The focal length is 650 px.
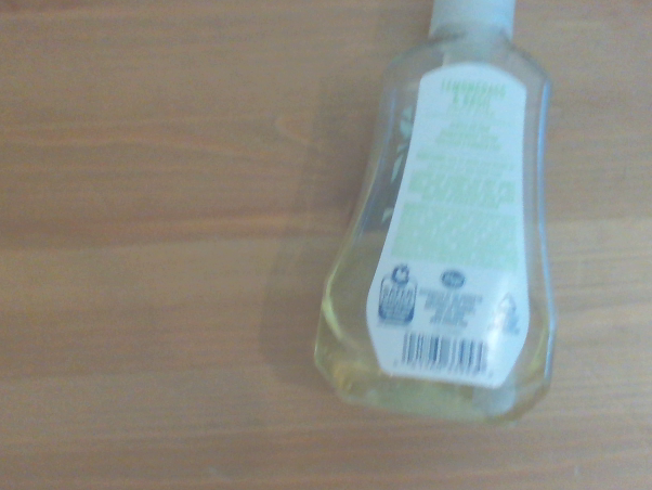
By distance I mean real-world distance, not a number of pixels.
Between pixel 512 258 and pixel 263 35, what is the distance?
121 mm

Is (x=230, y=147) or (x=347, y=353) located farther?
(x=230, y=147)

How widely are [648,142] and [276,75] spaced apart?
13.7cm

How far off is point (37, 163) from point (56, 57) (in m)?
0.039

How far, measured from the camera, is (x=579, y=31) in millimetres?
244

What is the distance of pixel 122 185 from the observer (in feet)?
0.773

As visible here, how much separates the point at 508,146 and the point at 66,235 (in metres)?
0.153

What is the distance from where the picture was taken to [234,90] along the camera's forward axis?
240 mm

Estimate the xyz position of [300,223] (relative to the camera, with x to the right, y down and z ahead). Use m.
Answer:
(-0.009, -0.008, 0.236)

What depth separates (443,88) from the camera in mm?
198

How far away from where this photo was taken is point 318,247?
0.771 ft

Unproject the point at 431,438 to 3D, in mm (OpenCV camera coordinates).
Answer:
(37, 67, 229)

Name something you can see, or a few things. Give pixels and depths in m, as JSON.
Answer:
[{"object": "sanitizer", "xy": [447, 219], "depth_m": 0.198}]

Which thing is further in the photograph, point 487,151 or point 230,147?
point 230,147

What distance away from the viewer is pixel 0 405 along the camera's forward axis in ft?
0.745

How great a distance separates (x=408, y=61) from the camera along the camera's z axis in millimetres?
206

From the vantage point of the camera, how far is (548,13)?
245mm
